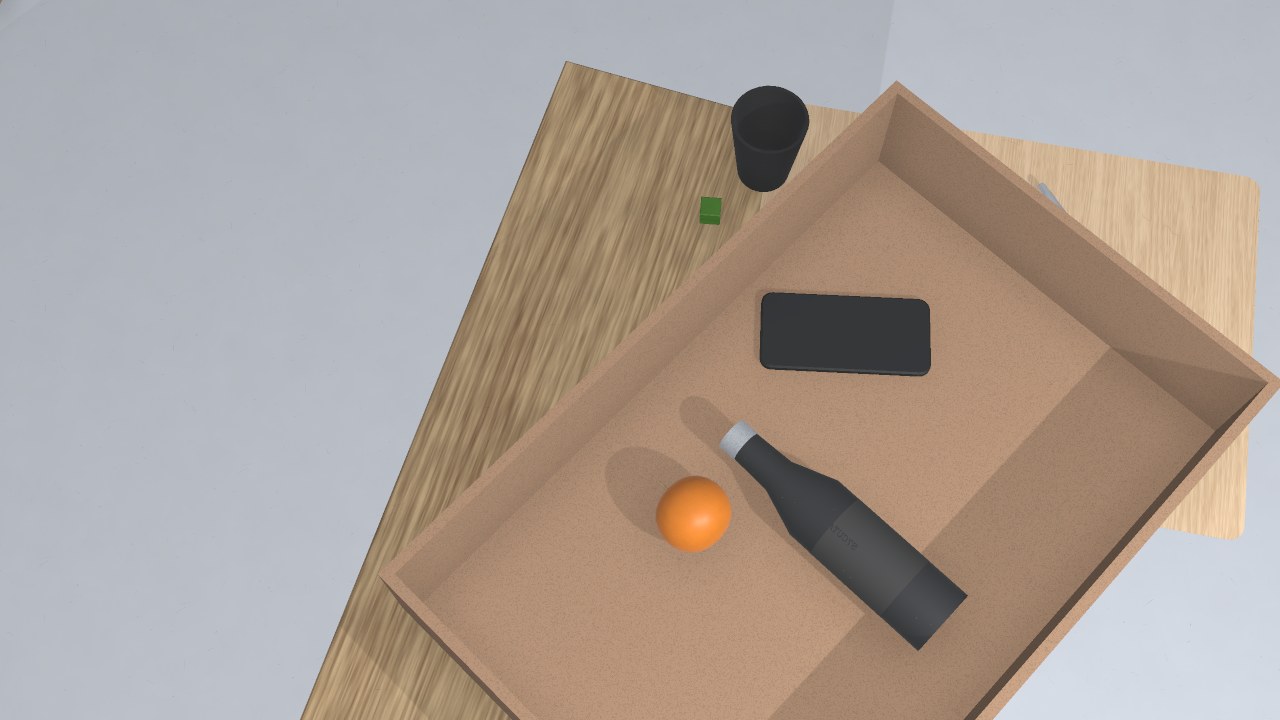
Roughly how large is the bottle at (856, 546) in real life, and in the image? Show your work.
Physical span ~ 22.9 cm
Endpoints: (729, 432), (942, 622)
Span in pixels = sqrt((942 - 729)**2 + (622 - 432)**2) = 285 px
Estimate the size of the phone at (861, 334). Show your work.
Physical span ~ 15.0 cm
Endpoints: (760, 330), (930, 338)
Span in pixels = sqrt((930 - 760)**2 + (338 - 330)**2) = 170 px
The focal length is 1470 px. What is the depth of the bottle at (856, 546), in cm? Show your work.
Distance from the camera = focal length * physical span / span in pixels = 1470 * 22.9 / 285 = 118.1 cm
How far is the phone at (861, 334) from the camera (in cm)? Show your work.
Distance from the camera = focal length * physical span / span in pixels = 1470 * 15.0 / 170 = 129.7 cm
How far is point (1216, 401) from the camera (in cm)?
122.8
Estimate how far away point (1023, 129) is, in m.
2.236
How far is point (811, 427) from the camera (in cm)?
126.7
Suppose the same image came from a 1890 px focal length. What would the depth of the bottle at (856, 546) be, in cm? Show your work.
Distance from the camera = focal length * physical span / span in pixels = 1890 * 22.9 / 285 = 151.9 cm
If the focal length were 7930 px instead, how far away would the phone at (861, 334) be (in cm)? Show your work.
Distance from the camera = focal length * physical span / span in pixels = 7930 * 15.0 / 170 = 699.7 cm
